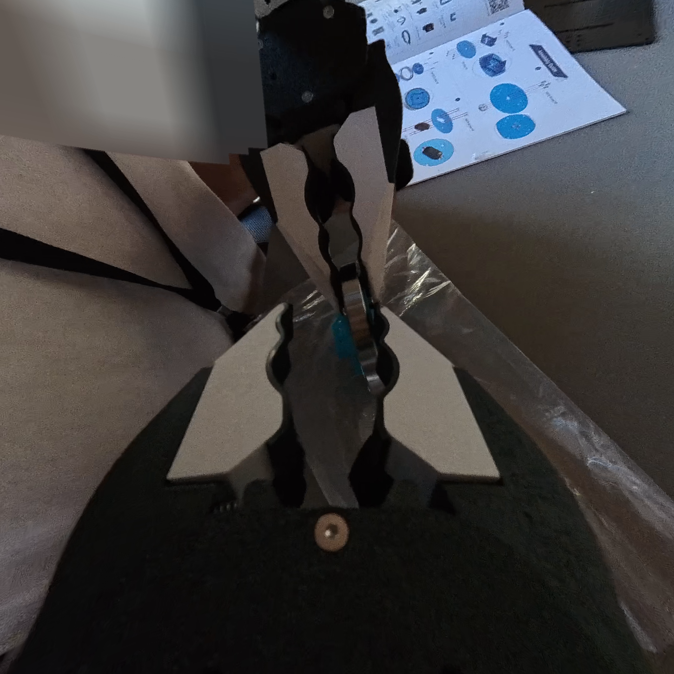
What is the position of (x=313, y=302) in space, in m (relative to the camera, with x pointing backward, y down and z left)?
(-0.265, -0.032, 0.022)

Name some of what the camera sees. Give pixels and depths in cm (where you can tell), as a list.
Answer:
- ring [359,328]
- open printed booklet [510,84]: 30.7 cm

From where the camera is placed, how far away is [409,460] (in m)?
0.066

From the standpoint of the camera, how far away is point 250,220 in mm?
351

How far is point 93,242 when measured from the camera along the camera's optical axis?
0.162 m

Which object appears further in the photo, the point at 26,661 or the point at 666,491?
the point at 666,491

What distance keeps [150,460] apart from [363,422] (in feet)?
0.542

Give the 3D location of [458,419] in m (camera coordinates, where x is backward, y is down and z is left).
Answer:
(-0.075, 0.022, -0.032)

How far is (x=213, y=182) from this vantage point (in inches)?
11.58

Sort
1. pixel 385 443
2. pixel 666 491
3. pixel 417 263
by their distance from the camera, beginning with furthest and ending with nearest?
pixel 417 263 > pixel 666 491 > pixel 385 443

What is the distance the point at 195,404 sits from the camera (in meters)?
0.080

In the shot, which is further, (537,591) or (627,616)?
(627,616)

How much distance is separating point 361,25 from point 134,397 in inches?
9.41

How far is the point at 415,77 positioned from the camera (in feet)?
1.138

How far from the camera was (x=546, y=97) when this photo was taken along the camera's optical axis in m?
0.288

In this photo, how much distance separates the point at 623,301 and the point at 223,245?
319 mm

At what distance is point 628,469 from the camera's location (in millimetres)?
167

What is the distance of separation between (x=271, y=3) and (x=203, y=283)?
0.170 m
